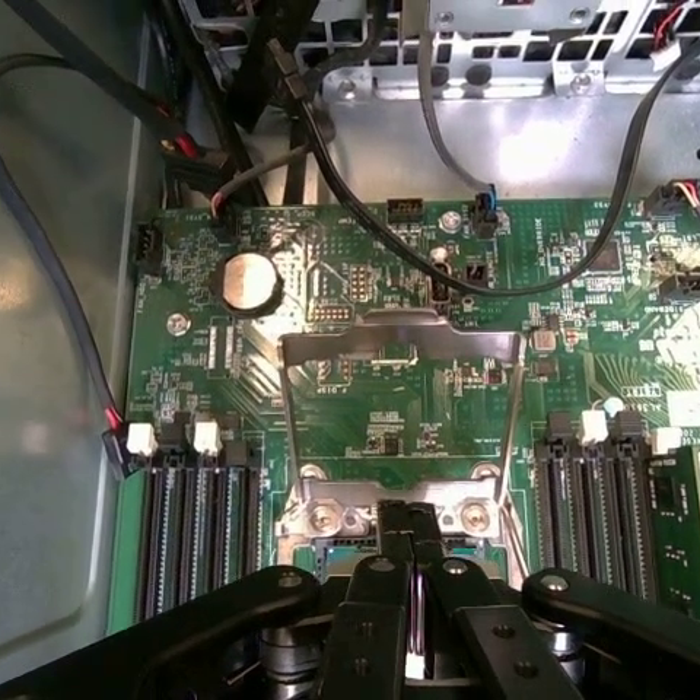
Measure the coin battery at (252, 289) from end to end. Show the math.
Actual span ≈ 2.3 cm
Edge pixels: (252, 251), (252, 318)
Apparent span = 318 - 251 = 67 px
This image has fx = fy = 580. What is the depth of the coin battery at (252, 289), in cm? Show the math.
Depth = focal length * actual span / apparent span = 580 * 2.3 / 67 = 19.9 cm
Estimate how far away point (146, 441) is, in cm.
17.0
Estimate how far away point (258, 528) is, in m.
0.179
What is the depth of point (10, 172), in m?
0.136
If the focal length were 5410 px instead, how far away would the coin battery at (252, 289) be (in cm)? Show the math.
Depth = focal length * actual span / apparent span = 5410 * 2.3 / 67 = 185.7 cm
